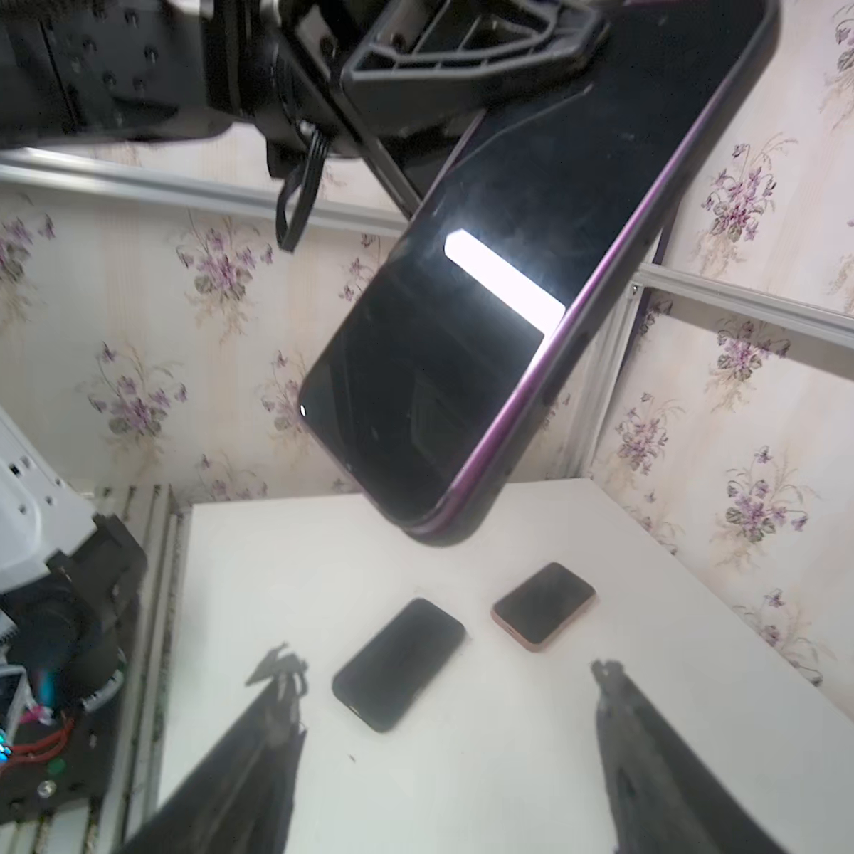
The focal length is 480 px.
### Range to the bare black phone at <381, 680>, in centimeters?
47.5 centimeters

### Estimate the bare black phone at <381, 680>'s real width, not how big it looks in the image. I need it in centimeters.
7.1 centimeters

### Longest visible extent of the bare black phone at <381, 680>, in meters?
0.146 meters

